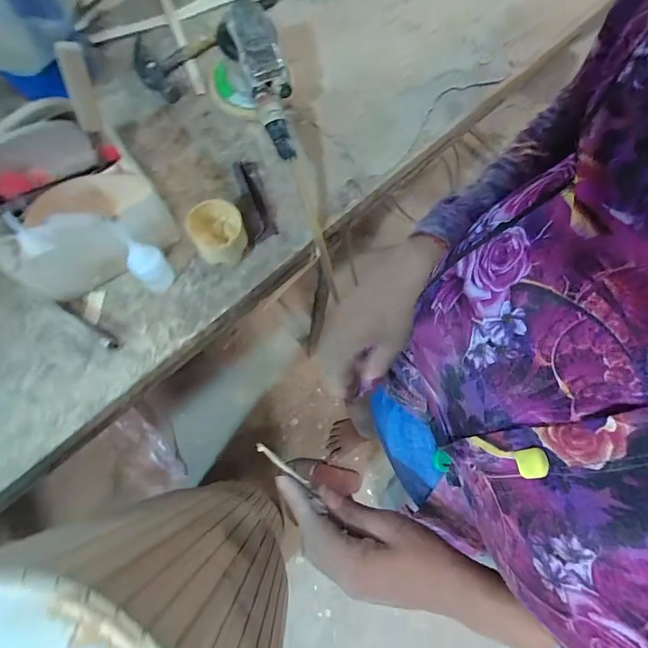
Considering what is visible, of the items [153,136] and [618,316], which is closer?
[618,316]

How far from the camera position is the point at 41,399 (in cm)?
39.0

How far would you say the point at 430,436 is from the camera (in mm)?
306

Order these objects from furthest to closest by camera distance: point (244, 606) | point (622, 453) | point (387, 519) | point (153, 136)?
point (153, 136), point (244, 606), point (387, 519), point (622, 453)

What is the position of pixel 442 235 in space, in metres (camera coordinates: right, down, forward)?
(0.097, -0.072, 0.312)

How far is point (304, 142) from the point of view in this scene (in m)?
0.499

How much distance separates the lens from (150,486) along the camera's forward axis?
3.528ft

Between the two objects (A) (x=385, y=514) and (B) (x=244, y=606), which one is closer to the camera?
(A) (x=385, y=514)

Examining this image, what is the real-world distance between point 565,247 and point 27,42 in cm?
56.4

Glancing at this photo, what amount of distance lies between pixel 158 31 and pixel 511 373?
0.666 metres

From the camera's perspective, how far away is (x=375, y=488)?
3.717 feet

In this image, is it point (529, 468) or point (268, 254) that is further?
point (268, 254)

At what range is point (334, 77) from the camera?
528mm

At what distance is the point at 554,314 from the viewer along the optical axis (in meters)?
0.170

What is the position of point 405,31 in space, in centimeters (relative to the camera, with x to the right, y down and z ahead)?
(12.0, -42.7, 55.7)

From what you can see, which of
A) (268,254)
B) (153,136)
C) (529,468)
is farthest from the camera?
(153,136)

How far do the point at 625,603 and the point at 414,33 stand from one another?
0.668m

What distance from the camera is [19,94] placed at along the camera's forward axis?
0.490m

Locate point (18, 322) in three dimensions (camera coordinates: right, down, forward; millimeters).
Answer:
(-327, -2, 409)

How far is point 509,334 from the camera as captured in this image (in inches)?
7.47

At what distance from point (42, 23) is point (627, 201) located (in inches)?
22.99

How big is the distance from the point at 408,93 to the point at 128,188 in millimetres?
388

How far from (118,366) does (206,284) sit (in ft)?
0.409
